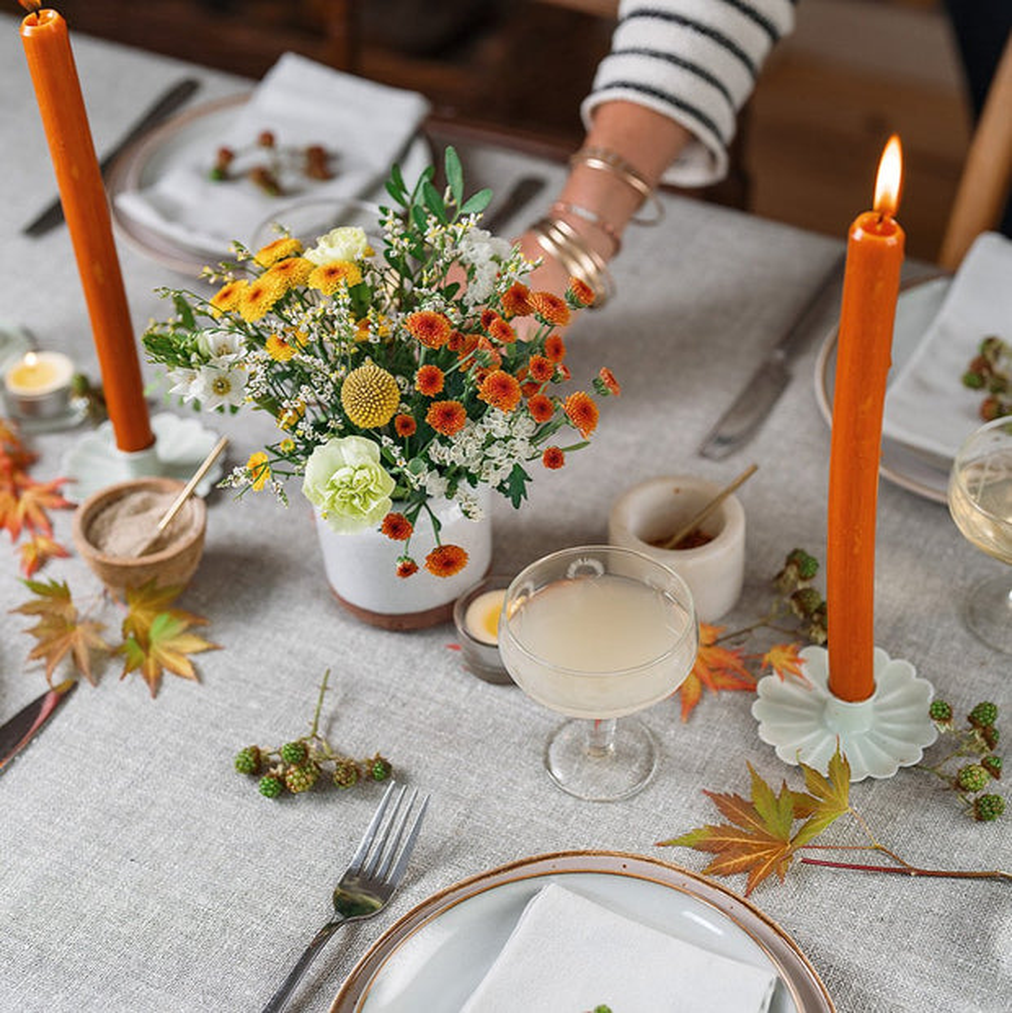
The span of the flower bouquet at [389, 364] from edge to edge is 242 millimeters.
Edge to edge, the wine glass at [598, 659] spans 100 millimeters.
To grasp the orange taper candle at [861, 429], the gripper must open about 21 millimeters.
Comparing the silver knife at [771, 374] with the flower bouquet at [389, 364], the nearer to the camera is the flower bouquet.
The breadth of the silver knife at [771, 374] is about 21 millimeters.
